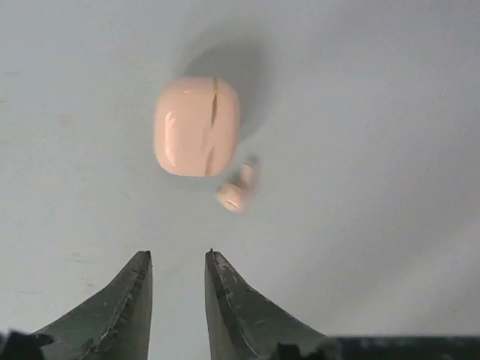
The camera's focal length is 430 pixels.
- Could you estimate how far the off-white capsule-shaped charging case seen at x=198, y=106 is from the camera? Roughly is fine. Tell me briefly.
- Around 21 cm.
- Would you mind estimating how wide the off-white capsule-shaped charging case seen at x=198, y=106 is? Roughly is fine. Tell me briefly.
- The off-white capsule-shaped charging case seen at x=198, y=106: about 4 cm.
